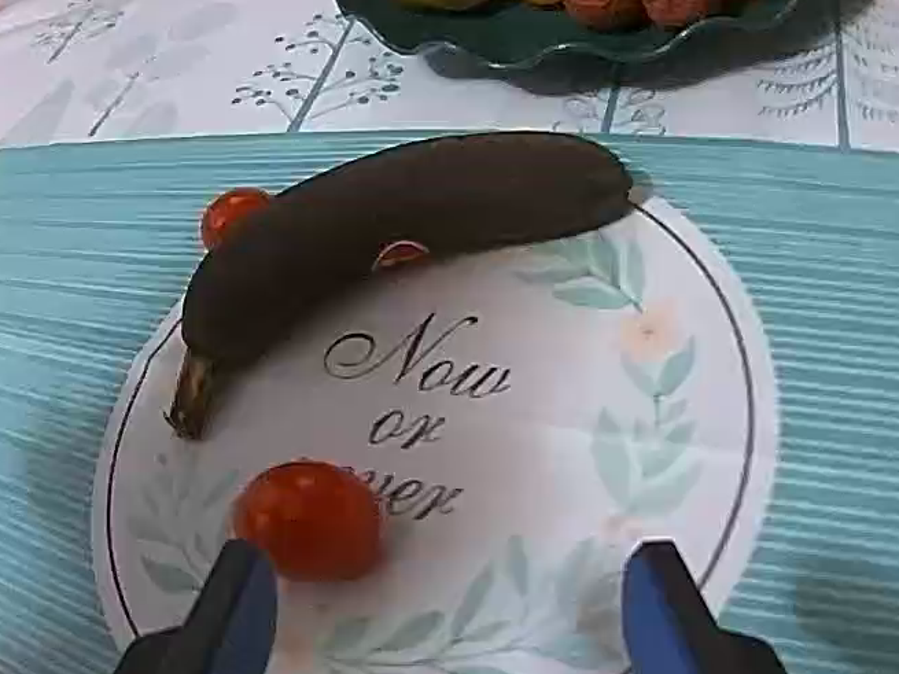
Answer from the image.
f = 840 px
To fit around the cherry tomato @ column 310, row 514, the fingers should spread 1.5 inches.
